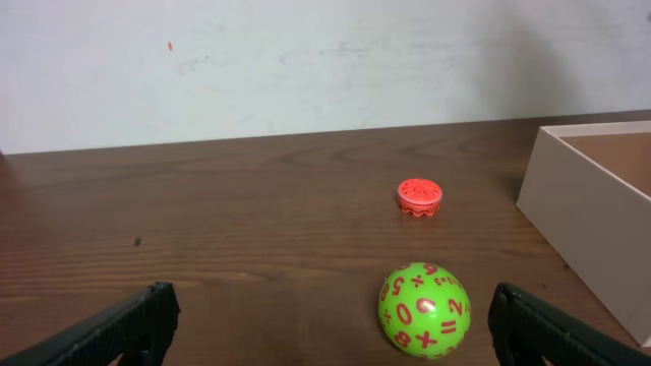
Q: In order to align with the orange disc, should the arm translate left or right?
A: Right.
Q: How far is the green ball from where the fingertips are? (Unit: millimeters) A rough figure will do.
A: 143 mm.
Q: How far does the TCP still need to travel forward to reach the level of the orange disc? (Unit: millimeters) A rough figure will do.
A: 277 mm.
